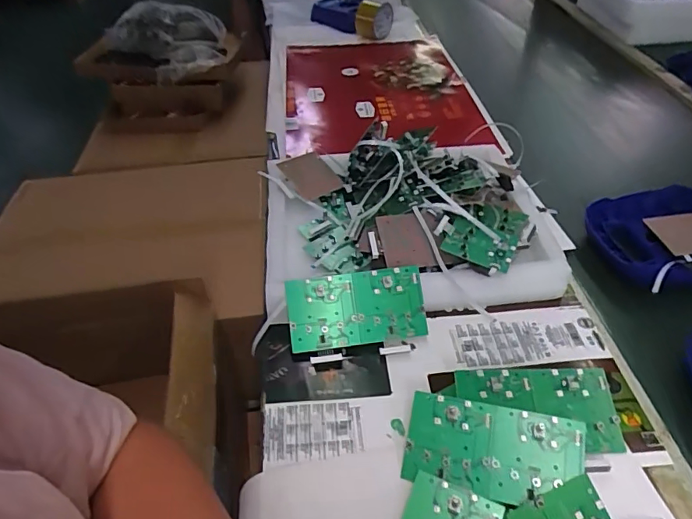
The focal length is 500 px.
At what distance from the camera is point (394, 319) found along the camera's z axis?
546 mm

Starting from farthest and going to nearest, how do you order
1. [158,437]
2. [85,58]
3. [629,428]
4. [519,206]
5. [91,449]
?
[85,58]
[519,206]
[629,428]
[158,437]
[91,449]

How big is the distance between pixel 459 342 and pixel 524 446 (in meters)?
0.143

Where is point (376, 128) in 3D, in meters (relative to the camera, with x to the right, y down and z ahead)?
(0.045, -0.190, 0.718)

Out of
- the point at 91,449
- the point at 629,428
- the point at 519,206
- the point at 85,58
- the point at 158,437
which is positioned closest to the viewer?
the point at 91,449

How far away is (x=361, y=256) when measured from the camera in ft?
1.974

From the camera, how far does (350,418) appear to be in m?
0.489

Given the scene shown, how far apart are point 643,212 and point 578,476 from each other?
0.430 metres

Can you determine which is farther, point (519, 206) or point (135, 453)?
point (519, 206)

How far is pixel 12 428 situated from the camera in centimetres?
27.4

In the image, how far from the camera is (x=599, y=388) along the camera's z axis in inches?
18.93

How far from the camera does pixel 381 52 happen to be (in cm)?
122.3

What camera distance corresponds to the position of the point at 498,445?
0.438 meters

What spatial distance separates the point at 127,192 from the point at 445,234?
0.765 meters

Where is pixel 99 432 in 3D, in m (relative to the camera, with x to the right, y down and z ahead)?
(-0.175, 0.123, 0.352)

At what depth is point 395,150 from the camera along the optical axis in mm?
666

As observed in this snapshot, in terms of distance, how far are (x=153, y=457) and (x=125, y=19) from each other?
1250 mm

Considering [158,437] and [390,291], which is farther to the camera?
[390,291]

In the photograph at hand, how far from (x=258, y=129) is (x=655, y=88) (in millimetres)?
860

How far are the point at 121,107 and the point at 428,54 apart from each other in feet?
2.547

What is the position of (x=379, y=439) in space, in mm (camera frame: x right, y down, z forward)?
(32, 172, 472)

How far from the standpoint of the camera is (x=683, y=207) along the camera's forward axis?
2.265ft

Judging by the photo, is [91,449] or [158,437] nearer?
[91,449]
